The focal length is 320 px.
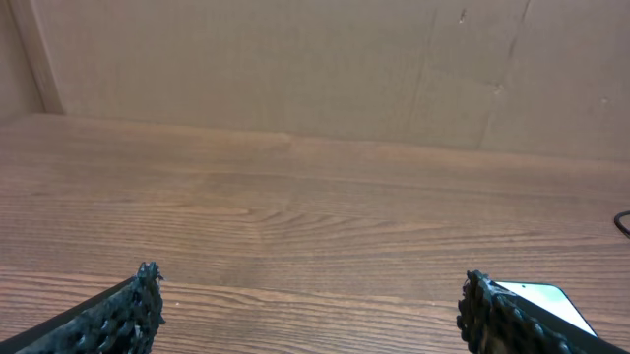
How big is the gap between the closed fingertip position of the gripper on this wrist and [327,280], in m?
0.23

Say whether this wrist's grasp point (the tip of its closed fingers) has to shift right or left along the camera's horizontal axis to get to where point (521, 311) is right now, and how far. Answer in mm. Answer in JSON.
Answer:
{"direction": "right", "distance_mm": 48}

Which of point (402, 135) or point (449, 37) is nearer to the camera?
point (449, 37)

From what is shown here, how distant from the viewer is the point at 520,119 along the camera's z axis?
23.53 inches

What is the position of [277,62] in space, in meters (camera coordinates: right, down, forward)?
(-0.068, -0.202, 0.561)

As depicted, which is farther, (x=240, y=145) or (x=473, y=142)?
(x=473, y=142)

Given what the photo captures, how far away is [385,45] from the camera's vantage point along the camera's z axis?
21.42 inches

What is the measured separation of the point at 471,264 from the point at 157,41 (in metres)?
0.59

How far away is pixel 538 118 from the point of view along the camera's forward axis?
596 millimetres

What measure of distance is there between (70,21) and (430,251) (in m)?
0.68

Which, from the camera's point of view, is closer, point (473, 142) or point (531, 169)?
point (531, 169)

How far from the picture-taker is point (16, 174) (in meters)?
0.43

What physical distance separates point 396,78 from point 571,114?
340mm

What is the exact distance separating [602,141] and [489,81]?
0.27 metres

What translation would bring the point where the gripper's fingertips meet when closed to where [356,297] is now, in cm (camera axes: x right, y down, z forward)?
(3.9, 7.8, 20.2)

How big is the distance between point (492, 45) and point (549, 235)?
1.076 feet

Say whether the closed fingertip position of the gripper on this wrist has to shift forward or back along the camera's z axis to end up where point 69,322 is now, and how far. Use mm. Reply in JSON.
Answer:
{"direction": "back", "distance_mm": 32}

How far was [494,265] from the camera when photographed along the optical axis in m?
0.35

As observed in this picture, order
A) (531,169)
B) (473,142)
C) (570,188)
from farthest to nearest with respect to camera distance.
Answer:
1. (473,142)
2. (531,169)
3. (570,188)

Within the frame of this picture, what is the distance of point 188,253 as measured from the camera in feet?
1.08

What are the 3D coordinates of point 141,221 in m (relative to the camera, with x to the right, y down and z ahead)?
(-0.202, 0.051, 0.367)

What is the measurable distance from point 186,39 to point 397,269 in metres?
0.50

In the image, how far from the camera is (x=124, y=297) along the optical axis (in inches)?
3.07

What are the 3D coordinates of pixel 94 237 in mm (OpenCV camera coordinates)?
(-237, 64, 340)

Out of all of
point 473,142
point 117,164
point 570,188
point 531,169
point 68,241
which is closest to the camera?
point 68,241

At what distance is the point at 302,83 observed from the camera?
578mm

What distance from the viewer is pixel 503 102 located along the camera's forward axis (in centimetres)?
58.4
